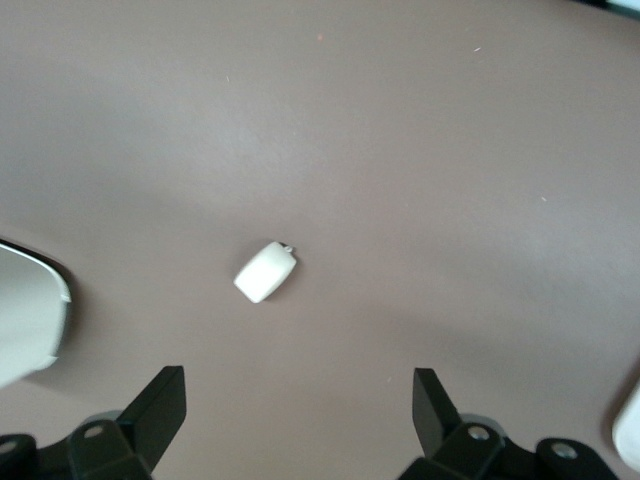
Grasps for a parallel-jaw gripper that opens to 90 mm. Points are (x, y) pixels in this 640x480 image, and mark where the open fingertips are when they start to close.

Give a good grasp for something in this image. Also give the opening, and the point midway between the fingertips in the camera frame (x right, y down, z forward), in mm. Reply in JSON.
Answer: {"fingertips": [[248, 251], [288, 290]], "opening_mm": 59, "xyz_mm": [-58, 28, 408]}

